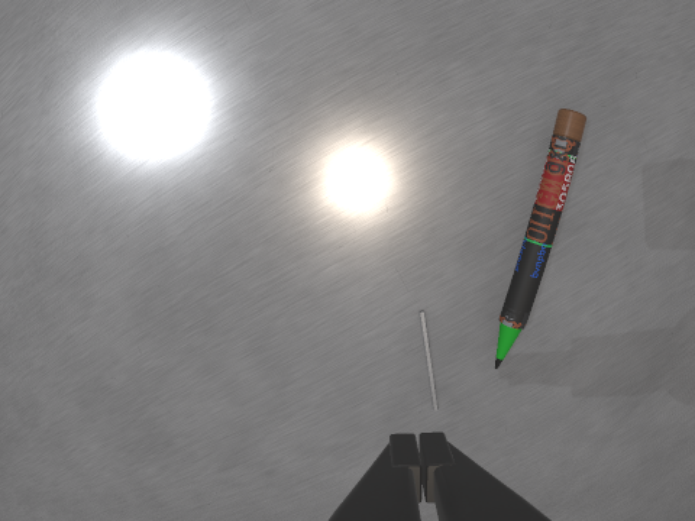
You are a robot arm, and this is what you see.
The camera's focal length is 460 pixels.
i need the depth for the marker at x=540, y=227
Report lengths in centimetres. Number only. 20.5
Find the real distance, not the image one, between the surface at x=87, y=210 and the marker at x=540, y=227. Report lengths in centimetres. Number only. 22.6
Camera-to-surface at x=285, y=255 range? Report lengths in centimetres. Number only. 22.0
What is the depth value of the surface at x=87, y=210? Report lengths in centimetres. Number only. 21.2
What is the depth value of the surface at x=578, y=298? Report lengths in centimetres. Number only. 23.1
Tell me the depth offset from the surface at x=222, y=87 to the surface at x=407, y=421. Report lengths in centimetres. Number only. 5.1
